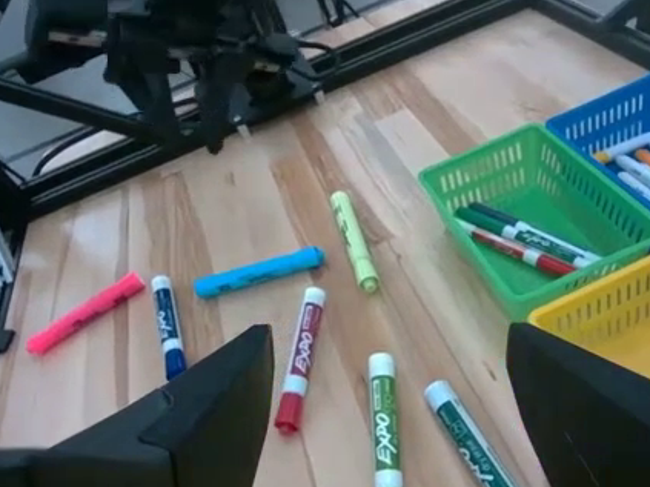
Operator: What is the distance between the camera and point (417,483)? Tell me briefly.
Robot: 30.1 cm.
Operator: Is point (71,344) nearer to the camera than point (220,29), or the other way round? Tell me briefly.
Robot: Point (220,29).
Operator: At what distance from the camera does point (371,117) appear? Tell me briefly.
Robot: I'd say 58.8 cm.
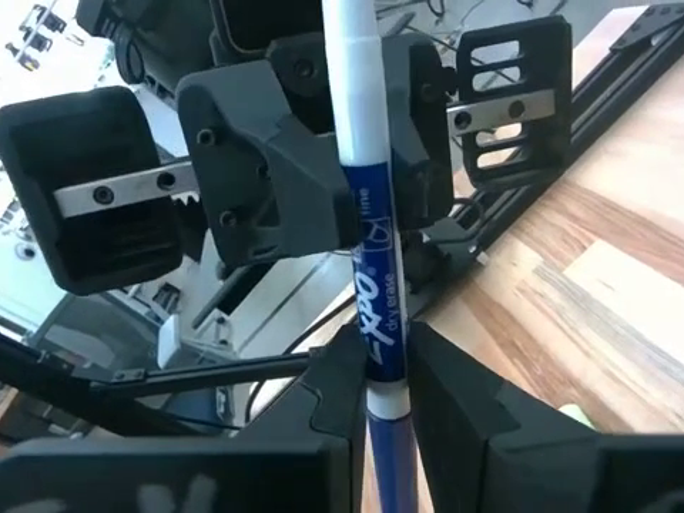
Operator: What is the distance between the camera and point (425,351)? Tell me briefly.
Robot: 8.9 cm.
Operator: At what distance from the camera does point (166,261) appear? Tell me briefly.
Robot: I'd say 16.6 cm.
